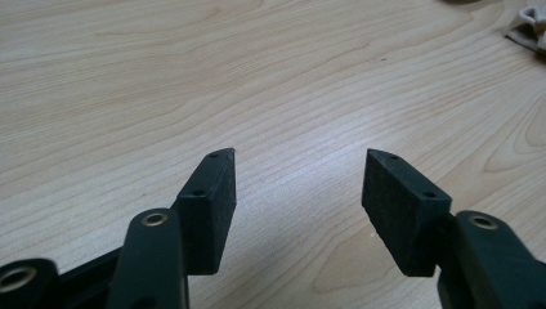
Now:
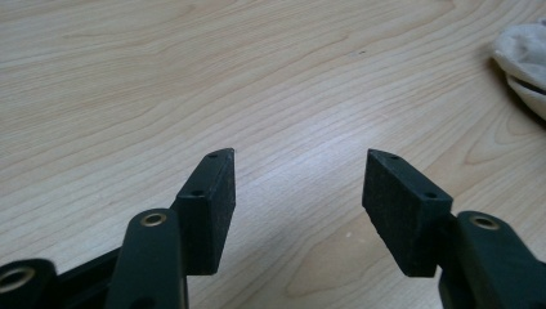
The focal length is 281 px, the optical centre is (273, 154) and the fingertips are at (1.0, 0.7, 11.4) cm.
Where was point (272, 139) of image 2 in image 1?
[297, 140]
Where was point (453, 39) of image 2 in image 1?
[472, 50]
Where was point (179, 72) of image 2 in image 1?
[207, 72]
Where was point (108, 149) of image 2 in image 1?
[140, 144]
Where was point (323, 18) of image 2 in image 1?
[345, 25]
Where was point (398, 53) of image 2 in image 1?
[418, 61]
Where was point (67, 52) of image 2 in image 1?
[99, 48]
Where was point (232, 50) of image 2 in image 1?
[257, 53]
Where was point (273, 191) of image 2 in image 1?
[299, 190]
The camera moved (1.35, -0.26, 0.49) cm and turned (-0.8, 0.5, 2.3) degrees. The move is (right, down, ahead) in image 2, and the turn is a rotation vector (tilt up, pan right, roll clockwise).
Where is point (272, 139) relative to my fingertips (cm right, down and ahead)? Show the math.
In image 1: (297, 140)
Lens distortion: small
With the camera's turn undone = (297, 140) rotated by (0.8, -0.5, -2.3) degrees = (294, 135)
Shift in x = 294 - 272 = 22 px
Pixels from centre = 294 - 273 = 21 px
Depth = (focal length * move right - pixels from centre * move ahead) / shift = (281 * 1.35 - 21 * 0.49) / 22 = (379.35 - 10.29) / 22 = 369.06 / 22 = 16.8 cm
Right of the camera = (x - centre x) * depth / focal length = (272 - 273) * 16.8 / 281 = -0.1 cm
Down from the camera = (y - centre y) * depth / focal length = (139 - 154) * 16.8 / 281 = -0.9 cm
Offset = (right, down, depth) - fingertips = (-0.1, -0.9, 16.8) - (1.0, 0.7, 11.4) = (-1.1, -1.6, 5.4) cm
Between the fingers? no
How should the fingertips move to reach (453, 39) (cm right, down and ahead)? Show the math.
In image 1: (472, 50)
Lens distortion: small
With the camera's turn undone = (472, 50) rotated by (0.8, -0.5, -2.3) degrees = (465, 38)
Shift in x = 465 - 453 = 12 px
Pixels from centre = 465 - 273 = 192 px
Depth = (focal length * move right - pixels from centre * move ahead) / shift = (281 * 1.35 - 192 * 0.49) / 12 = (379.35 - 94.08) / 12 = 285.27 / 12 = 23.8 cm
Right of the camera: about 15.5 cm
Down from the camera: about -9.9 cm
Offset = (right, down, depth) - fingertips = (15.5, -9.9, 23.8) - (1.0, 0.7, 11.4) = (14.5, -10.6, 12.4) cm
Between the fingers? no
